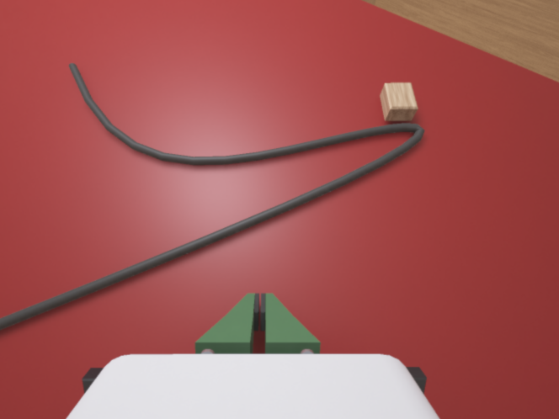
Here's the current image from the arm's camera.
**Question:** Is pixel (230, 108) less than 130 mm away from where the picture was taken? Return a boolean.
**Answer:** False

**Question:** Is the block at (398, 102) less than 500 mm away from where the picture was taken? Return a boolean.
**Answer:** True

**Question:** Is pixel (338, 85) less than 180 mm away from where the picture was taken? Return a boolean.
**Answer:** False

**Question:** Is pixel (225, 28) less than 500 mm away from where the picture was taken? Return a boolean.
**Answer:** True

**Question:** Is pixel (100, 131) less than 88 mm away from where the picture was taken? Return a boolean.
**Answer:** False

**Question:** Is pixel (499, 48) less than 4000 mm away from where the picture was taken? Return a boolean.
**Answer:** True

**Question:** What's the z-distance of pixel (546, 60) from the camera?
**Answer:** 1552 mm.

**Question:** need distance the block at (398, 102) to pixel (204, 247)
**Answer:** 173 mm.

